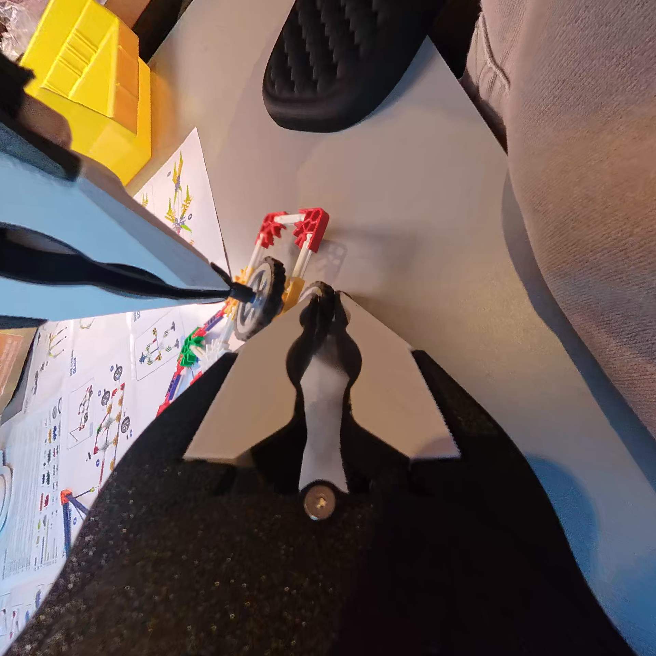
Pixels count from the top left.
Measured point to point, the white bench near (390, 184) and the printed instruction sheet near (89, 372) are 0.38 m apart.
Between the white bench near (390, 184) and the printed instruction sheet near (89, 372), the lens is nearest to the white bench.
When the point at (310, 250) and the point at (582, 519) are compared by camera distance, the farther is the point at (310, 250).
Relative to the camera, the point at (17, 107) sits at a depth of 0.08 m.
